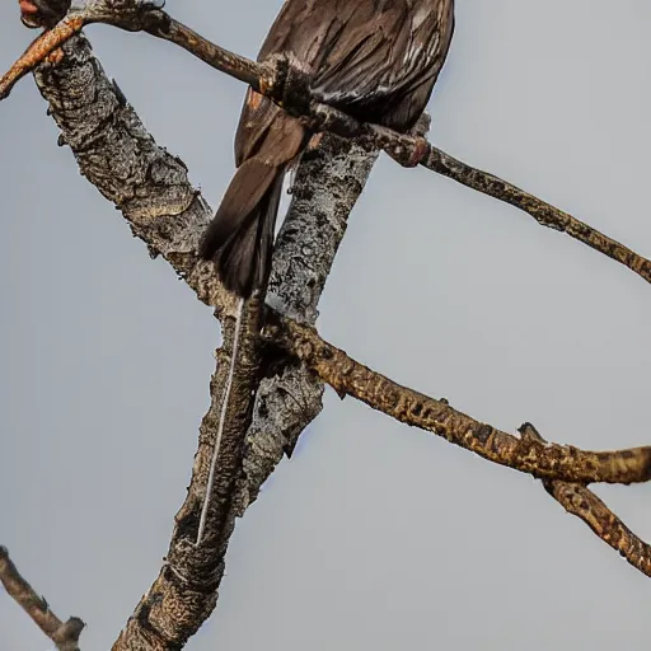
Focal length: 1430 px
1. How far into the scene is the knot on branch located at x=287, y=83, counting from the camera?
Around 93.5 cm
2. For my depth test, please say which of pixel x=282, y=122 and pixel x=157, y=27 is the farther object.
Pixel x=282, y=122
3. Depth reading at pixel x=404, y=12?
Around 120.2 cm
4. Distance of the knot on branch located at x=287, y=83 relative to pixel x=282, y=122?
Around 14.2 cm
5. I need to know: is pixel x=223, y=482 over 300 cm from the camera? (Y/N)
N
